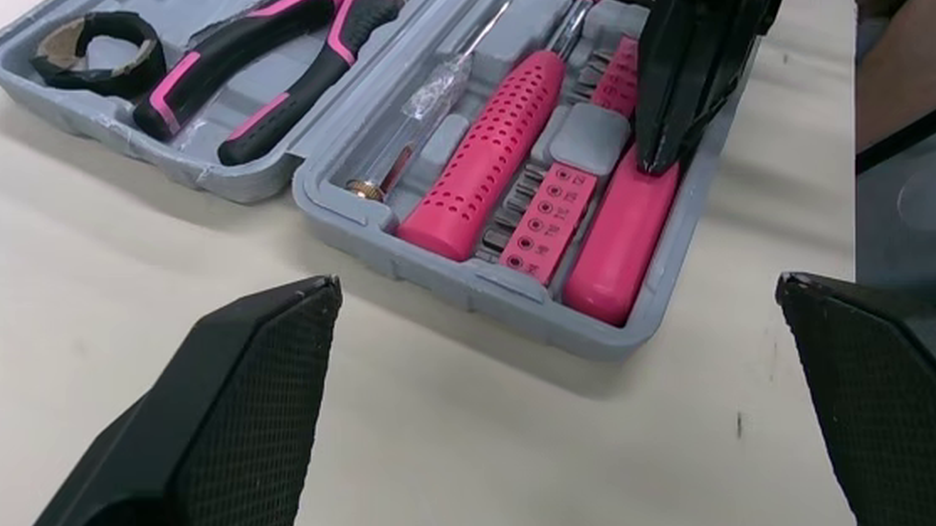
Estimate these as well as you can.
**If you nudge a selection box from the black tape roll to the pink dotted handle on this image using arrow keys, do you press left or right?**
right

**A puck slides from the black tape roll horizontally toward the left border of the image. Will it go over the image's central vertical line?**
no

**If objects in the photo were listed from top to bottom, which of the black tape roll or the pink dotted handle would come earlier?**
the black tape roll

